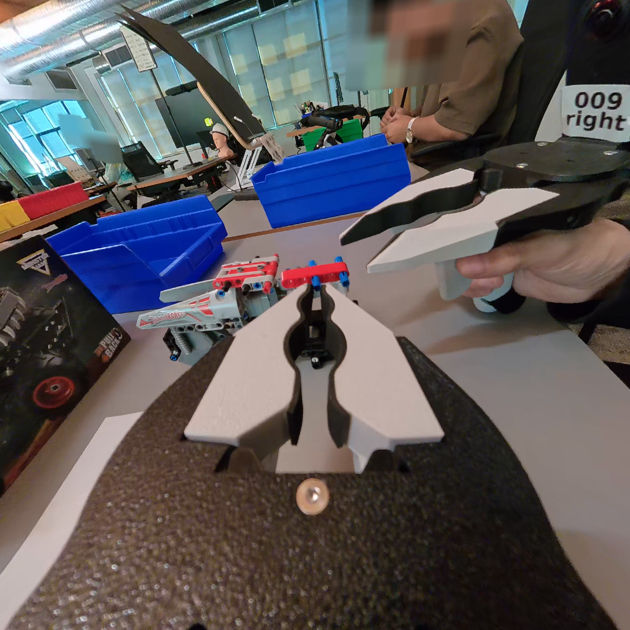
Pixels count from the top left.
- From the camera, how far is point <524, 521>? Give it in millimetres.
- 50 millimetres
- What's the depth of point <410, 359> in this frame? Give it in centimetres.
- 8.7 centimetres
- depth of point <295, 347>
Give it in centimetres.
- 10.3 centimetres
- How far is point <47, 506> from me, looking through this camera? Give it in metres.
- 0.185 metres
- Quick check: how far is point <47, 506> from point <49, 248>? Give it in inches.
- 8.9 inches
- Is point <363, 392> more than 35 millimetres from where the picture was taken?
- Yes
